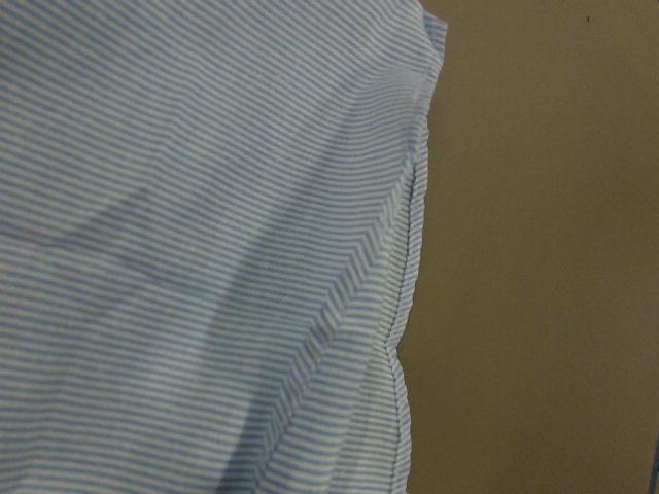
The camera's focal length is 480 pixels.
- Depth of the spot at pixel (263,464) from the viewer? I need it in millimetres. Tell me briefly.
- It's 162 millimetres away.
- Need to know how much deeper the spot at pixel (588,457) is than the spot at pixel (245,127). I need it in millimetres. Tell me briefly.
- The spot at pixel (588,457) is farther by 126 millimetres.
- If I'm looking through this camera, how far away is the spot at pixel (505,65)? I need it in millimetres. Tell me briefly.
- The depth is 249 millimetres.
